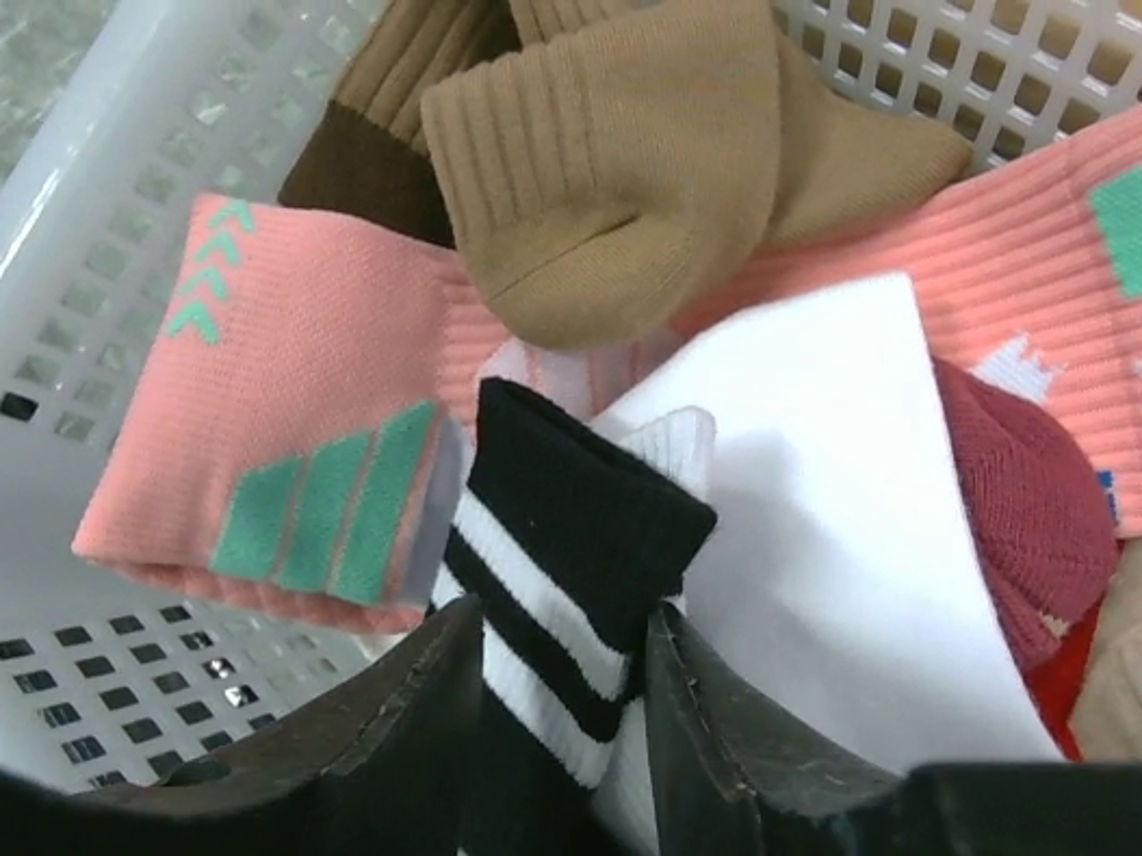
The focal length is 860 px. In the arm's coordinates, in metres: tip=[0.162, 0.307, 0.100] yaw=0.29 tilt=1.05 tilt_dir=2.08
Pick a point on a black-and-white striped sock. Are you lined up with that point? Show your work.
Black-and-white striped sock: at (575, 536)
Going straight down, the gripper lands at: (573, 621)
Offset right in the picture: about 0.000 m
Offset up in the picture: about 0.016 m
Picture right, in the arm's axes = (cos(yaw), sin(yaw)) = (cos(0.29), sin(0.29)) = (0.958, 0.286)
Picture up, in the arm's axes = (-sin(yaw), cos(yaw)) = (-0.286, 0.958)
Move = offset right * picture right + offset up * picture up = 0.000 * (0.958, 0.286) + 0.016 * (-0.286, 0.958) = (-0.005, 0.015) m
Target = tip + move = (0.162, 0.307) + (-0.005, 0.015) = (0.157, 0.322) m
Distance to move = sqrt((-0.005)^2 + 0.015^2) = 0.016 m
Lined up (within 0.02 m)? 0.016 < 0.02, so yes
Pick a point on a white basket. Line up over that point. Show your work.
White basket: at (48, 670)
Going straight down, the gripper lands at: (573, 621)
Offset right in the picture: about -0.127 m
Offset up in the picture: about -0.011 m
Picture right, in the arm's axes = (cos(yaw), sin(yaw)) = (cos(0.29), sin(0.29)) = (0.958, 0.286)
Picture up, in the arm's axes = (-sin(yaw), cos(yaw)) = (-0.286, 0.958)
Move = offset right * picture right + offset up * picture up = -0.127 * (0.958, 0.286) + (-0.011) * (-0.286, 0.958) = (-0.119, -0.047) m
Target = tip + move = (0.162, 0.307) + (-0.119, -0.047) = (0.043, 0.260) m
Distance to move = sqrt((-0.119)^2 + (-0.047)^2) = 0.128 m
Lined up before the move (within 0.02 m)? 0.128 >= 0.02, so no
